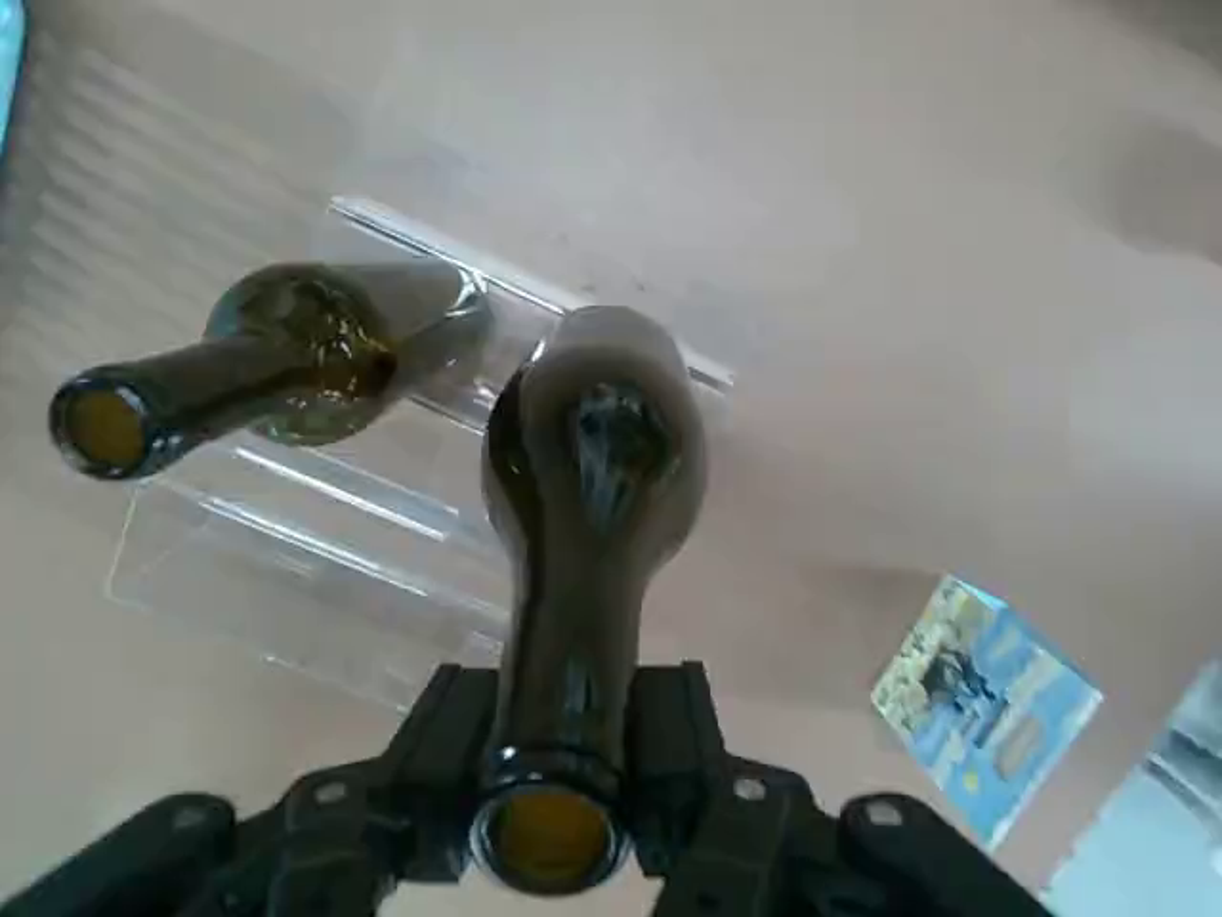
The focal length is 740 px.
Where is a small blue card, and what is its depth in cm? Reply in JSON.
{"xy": [986, 705], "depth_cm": 48.8}
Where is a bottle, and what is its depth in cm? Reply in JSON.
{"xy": [312, 348], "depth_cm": 26.1}
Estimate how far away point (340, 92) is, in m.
0.474
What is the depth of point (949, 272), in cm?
51.3
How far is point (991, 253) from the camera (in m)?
0.511
